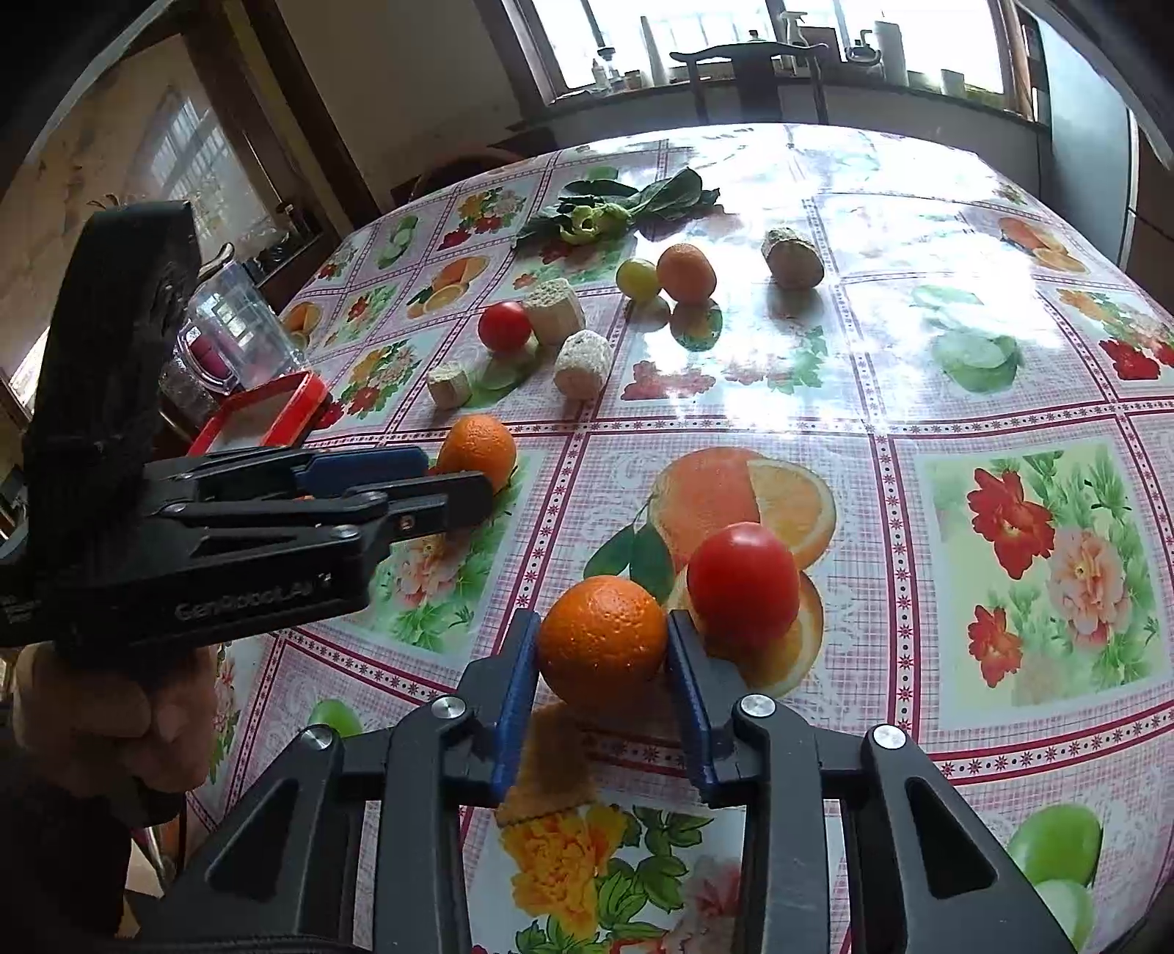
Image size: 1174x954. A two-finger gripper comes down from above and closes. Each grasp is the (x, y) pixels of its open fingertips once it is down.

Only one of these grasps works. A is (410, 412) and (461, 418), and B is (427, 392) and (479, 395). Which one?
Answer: B

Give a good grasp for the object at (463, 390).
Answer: [[420, 415], [486, 370]]

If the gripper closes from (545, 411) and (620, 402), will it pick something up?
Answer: No

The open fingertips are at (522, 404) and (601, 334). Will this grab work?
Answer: No

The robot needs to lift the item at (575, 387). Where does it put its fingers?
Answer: [[548, 379], [634, 372]]

